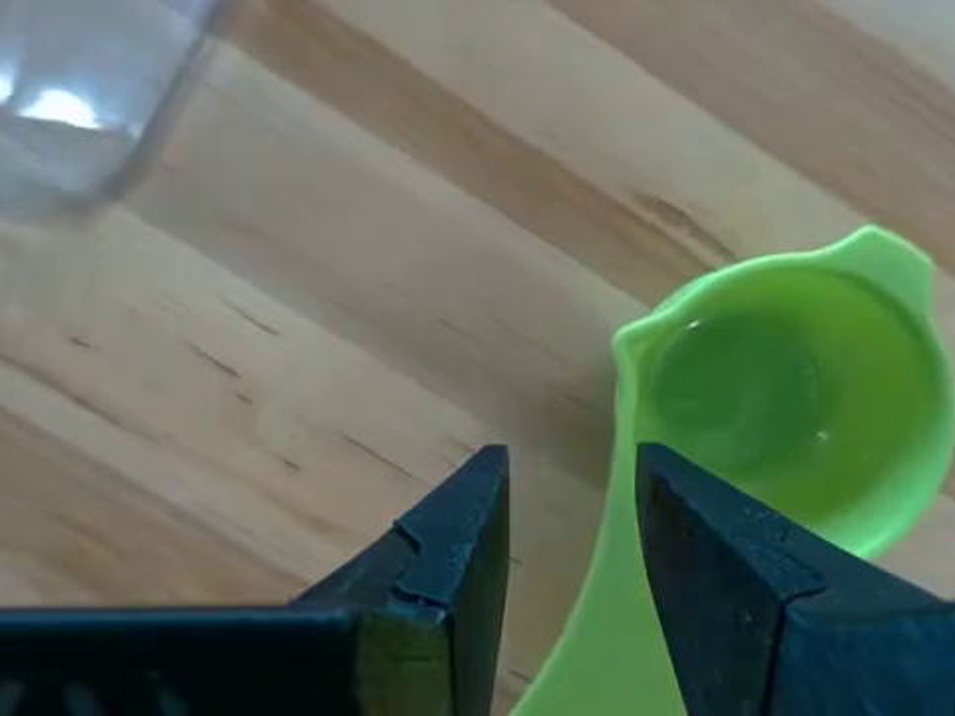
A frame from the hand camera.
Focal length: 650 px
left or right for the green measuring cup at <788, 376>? Right.
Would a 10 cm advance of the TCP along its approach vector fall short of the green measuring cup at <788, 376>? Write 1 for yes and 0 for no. 0
